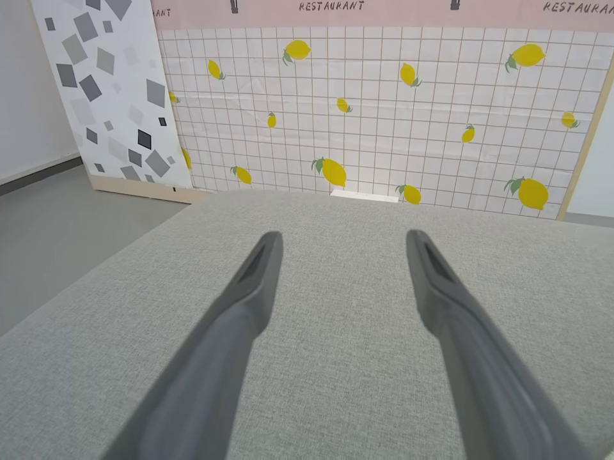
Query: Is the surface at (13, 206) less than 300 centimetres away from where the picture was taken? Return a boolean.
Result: true
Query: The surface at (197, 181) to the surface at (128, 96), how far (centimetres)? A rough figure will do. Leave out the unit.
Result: 37
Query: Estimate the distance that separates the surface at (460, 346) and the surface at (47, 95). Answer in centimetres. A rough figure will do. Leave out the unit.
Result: 210
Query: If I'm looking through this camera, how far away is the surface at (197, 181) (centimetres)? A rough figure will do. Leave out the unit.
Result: 122
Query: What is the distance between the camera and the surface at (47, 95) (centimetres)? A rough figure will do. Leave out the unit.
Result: 155
